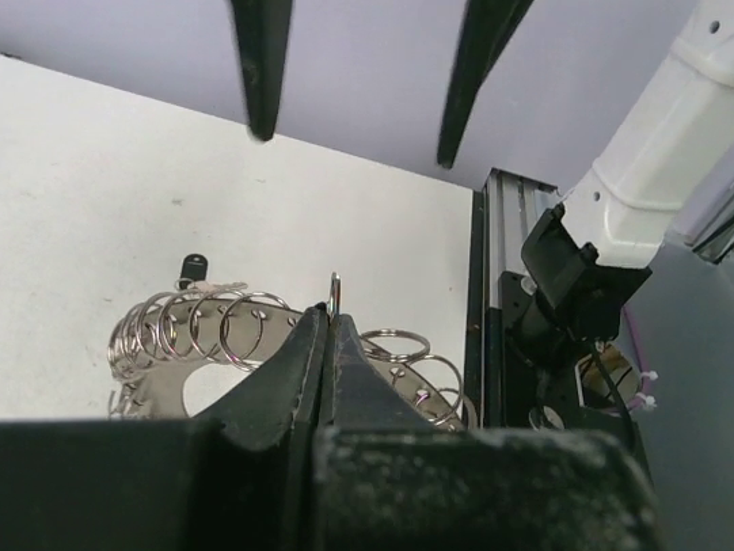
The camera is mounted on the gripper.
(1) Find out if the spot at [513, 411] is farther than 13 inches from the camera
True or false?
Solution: true
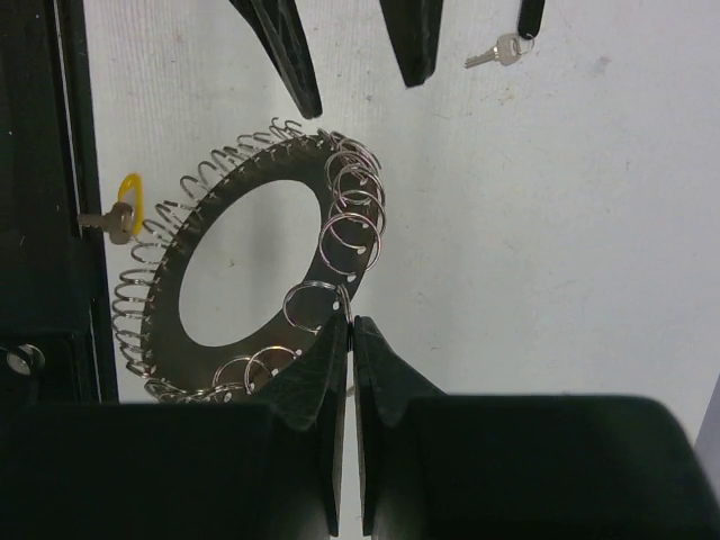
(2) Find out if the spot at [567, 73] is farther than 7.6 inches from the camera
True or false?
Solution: true
